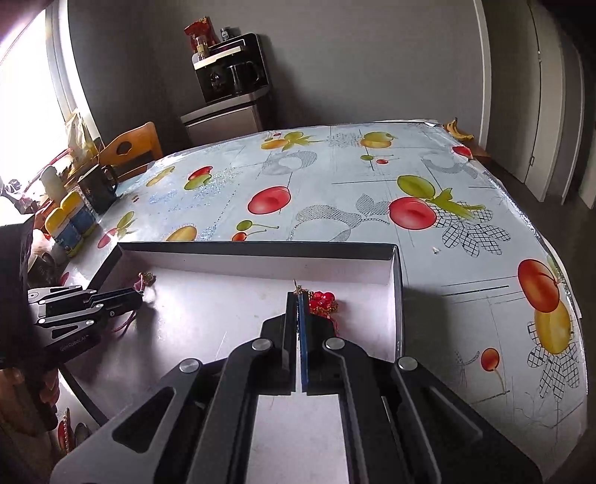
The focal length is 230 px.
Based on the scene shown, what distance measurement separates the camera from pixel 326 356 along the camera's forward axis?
0.252 ft

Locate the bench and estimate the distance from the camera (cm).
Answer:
(335,179), 28.2 cm

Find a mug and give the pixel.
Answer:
(98, 186)

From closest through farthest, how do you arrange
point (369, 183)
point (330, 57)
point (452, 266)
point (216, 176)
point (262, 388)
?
point (262, 388) < point (452, 266) < point (369, 183) < point (216, 176) < point (330, 57)

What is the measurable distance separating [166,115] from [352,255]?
1557 mm

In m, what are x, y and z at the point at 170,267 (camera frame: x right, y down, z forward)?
(-0.130, 0.024, 0.215)

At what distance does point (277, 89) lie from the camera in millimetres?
1066

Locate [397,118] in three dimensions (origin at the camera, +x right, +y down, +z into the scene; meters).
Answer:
(0.577, -0.709, 1.058)

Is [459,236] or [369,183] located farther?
[369,183]

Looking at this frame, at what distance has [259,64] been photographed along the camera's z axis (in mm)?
934

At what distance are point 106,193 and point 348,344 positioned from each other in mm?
643

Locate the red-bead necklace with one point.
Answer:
(323, 301)

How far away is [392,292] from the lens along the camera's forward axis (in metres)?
0.137

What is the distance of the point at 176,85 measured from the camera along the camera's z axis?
3.421 ft

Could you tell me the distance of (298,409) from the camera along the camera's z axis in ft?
0.360

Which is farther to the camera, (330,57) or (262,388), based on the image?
(330,57)

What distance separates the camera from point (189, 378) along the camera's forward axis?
0.056 metres

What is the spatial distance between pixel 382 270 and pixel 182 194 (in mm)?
341

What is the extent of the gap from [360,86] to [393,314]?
1.265 m

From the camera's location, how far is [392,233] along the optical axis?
0.197m
